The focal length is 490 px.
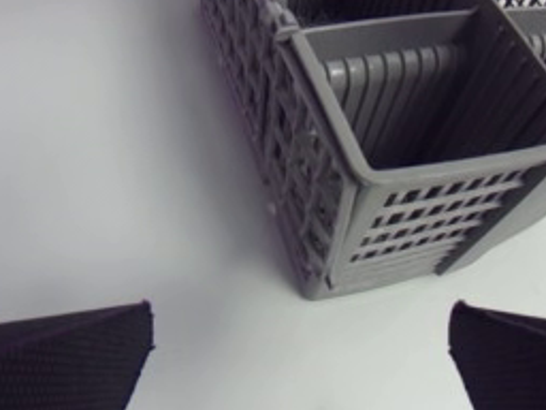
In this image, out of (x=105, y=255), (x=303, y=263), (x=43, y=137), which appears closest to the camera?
(x=303, y=263)

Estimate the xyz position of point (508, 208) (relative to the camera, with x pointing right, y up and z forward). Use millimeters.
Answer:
(79, -1, 149)

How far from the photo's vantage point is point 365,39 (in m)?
0.147

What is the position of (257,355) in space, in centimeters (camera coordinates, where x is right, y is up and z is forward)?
(-0.7, -6.5, 20.2)

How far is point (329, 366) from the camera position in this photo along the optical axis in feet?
0.661

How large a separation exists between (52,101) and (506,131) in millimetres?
235

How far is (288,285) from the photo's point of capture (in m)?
0.217

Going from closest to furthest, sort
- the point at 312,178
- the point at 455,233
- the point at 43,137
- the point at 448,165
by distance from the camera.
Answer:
1. the point at 448,165
2. the point at 312,178
3. the point at 455,233
4. the point at 43,137

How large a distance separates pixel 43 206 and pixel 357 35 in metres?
0.173

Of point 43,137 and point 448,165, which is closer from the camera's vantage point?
point 448,165

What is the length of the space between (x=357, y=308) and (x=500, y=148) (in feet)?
0.319

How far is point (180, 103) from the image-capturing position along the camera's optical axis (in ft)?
0.851

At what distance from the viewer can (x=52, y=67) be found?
0.880 feet

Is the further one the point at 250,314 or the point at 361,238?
the point at 250,314

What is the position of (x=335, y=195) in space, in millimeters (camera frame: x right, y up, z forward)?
(16, 2, 125)

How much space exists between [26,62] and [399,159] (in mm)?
231

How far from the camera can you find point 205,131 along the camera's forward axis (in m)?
0.252

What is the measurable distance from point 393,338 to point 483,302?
0.050 meters

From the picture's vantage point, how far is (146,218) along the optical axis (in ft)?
0.748

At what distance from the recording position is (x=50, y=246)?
21.8cm

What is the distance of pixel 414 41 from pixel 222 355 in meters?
0.147

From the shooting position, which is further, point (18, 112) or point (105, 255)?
point (18, 112)

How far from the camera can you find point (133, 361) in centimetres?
10.5
